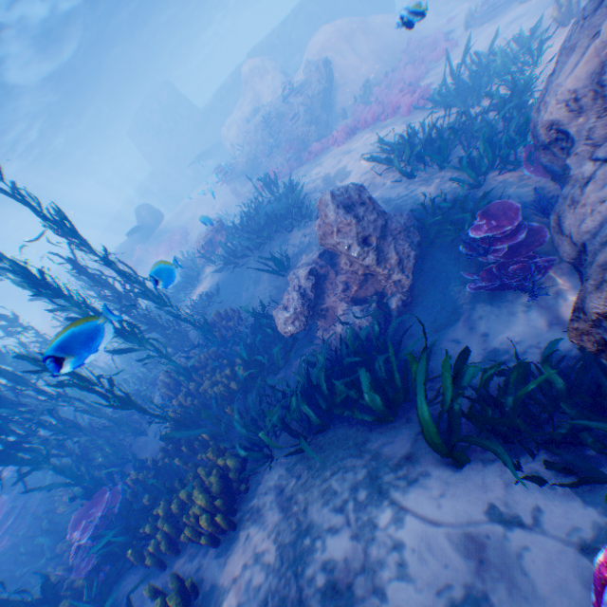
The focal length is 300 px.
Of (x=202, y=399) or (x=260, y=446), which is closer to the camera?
(x=260, y=446)

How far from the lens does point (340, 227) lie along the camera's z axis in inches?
234

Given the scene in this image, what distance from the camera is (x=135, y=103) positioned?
39.1 meters

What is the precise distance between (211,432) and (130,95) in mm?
42855

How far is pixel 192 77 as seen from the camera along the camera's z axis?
178 feet

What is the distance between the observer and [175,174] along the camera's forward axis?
35.5m

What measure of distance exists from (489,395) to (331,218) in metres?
3.96

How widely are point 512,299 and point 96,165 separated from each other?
203 feet

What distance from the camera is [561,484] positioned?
277 cm

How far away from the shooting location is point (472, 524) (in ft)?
9.32

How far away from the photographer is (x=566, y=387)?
3.81 m

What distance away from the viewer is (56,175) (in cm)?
3675

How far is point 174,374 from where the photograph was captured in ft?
26.1

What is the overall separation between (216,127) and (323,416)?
34.5 meters

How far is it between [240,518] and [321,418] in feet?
6.65

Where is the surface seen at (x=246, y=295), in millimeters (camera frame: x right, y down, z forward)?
(-1917, -269, 10141)

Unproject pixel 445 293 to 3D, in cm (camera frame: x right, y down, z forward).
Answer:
(287, -20, 614)

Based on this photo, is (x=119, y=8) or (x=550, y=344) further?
(x=119, y=8)

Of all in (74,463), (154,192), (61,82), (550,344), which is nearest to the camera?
(550,344)

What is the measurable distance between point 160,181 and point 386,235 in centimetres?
3870

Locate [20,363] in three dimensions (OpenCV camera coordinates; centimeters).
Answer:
(-904, 192, 970)

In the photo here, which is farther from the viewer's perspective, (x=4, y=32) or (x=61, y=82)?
(x=61, y=82)

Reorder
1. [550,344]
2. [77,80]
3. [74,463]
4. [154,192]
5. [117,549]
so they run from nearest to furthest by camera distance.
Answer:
1. [550,344]
2. [117,549]
3. [74,463]
4. [77,80]
5. [154,192]
